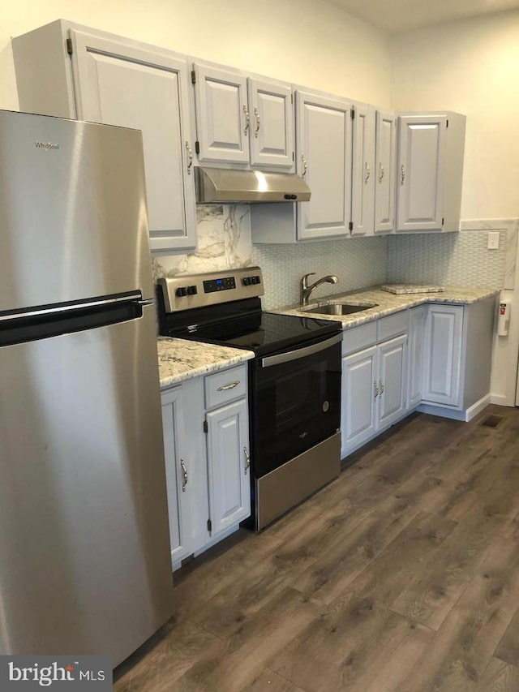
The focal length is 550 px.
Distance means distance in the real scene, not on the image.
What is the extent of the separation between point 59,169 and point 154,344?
584 mm

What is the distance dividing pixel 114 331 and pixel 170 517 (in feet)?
2.94

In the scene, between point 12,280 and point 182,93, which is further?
point 182,93

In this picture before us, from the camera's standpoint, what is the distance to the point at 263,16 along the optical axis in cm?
308

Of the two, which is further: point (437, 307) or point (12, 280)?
point (437, 307)

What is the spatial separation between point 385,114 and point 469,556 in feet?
8.96

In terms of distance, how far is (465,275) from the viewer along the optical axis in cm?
425

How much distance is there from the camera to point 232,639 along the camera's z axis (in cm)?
195

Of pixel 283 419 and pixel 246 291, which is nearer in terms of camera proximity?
pixel 283 419

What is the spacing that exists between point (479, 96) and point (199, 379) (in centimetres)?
320

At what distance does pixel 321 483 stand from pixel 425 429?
4.02ft

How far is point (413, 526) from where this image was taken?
2643 millimetres

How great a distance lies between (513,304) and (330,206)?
176 cm

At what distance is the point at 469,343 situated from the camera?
3.80 m

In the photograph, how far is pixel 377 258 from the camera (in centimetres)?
449

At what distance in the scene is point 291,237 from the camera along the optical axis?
307 centimetres

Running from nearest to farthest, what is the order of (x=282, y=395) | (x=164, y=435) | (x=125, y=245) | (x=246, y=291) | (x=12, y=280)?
(x=12, y=280)
(x=125, y=245)
(x=164, y=435)
(x=282, y=395)
(x=246, y=291)

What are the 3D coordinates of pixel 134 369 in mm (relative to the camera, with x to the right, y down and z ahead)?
(-377, 71, 1651)

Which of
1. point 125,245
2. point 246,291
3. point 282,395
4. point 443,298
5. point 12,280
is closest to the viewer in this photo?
point 12,280

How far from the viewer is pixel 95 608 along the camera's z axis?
163 cm

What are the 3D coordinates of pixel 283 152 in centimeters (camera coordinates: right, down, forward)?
(12, -101, 286)

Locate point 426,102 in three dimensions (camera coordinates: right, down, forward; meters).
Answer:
(1.28, -1.87, 4.21)

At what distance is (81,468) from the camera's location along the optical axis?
1.53 m
